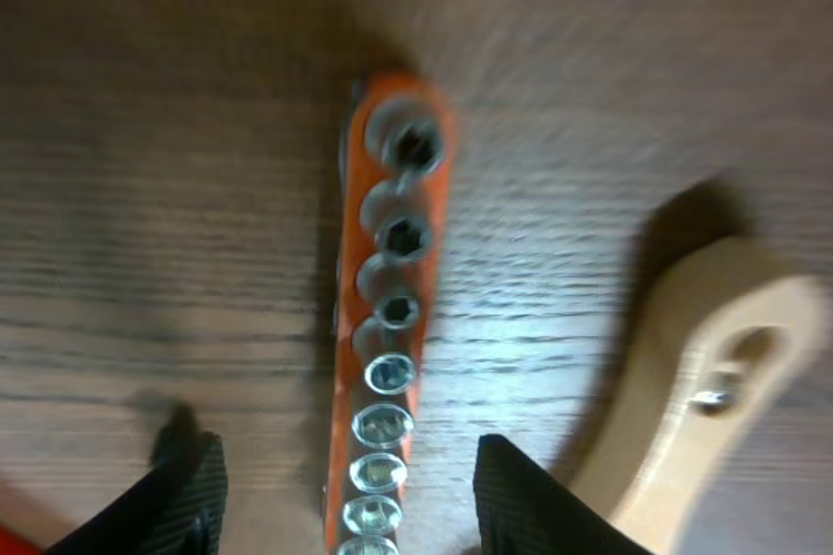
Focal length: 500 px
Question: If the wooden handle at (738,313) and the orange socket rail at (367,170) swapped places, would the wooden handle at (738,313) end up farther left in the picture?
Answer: Yes.

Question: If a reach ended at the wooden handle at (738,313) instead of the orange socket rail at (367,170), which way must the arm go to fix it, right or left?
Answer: Left.

